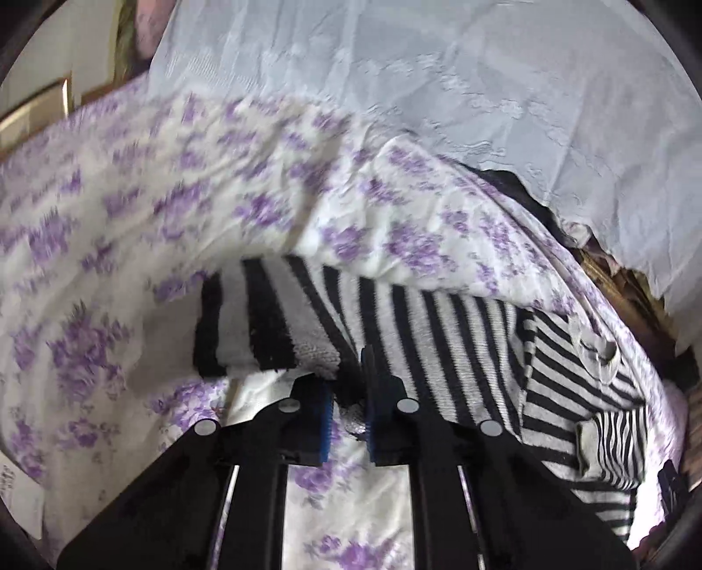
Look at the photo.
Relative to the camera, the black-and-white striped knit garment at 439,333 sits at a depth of 0.191m.
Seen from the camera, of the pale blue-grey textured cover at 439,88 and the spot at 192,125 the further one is the pale blue-grey textured cover at 439,88.
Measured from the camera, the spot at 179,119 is 0.314m away.
